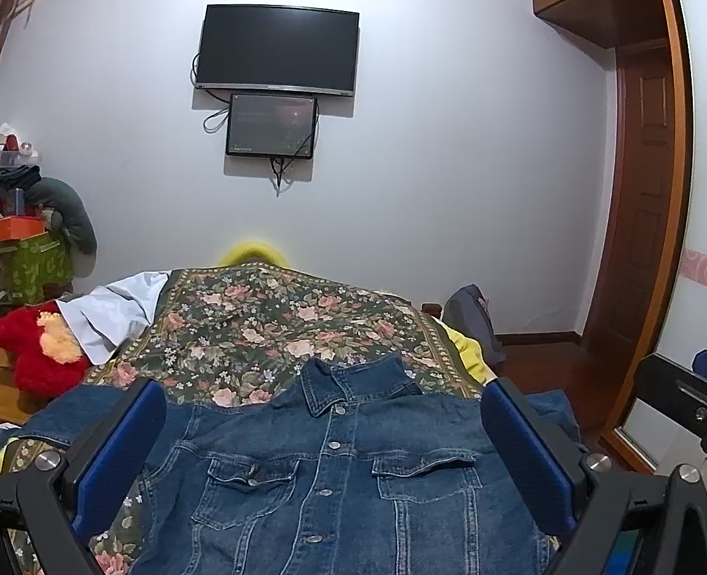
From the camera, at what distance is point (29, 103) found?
127.4cm

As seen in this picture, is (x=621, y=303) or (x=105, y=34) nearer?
(x=105, y=34)

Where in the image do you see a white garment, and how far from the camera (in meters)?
[113,314], 0.776 meters

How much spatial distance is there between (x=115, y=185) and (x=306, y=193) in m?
0.97

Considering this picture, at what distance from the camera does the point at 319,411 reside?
596 mm

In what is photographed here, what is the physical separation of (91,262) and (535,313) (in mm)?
2633

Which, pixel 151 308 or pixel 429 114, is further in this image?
pixel 429 114

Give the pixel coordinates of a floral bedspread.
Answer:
(260,333)

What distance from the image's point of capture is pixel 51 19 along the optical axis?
1.15 m

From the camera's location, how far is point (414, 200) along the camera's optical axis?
1857 millimetres

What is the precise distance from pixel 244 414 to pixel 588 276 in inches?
96.19

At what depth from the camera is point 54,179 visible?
131.4cm

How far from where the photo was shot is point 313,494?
1.306 ft

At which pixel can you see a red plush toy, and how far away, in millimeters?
[39,351], 543 millimeters

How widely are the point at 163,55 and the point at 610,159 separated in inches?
106.09

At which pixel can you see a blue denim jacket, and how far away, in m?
(328, 499), 0.373 m

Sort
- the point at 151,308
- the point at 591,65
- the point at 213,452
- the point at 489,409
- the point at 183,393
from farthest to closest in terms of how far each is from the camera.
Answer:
the point at 591,65 → the point at 151,308 → the point at 183,393 → the point at 213,452 → the point at 489,409

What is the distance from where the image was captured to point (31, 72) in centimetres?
122.0

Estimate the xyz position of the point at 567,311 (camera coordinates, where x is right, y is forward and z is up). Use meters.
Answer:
(1.468, 2.274, -0.174)

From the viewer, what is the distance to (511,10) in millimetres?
1610

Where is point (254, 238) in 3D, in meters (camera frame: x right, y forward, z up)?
(-0.479, 1.778, 0.236)
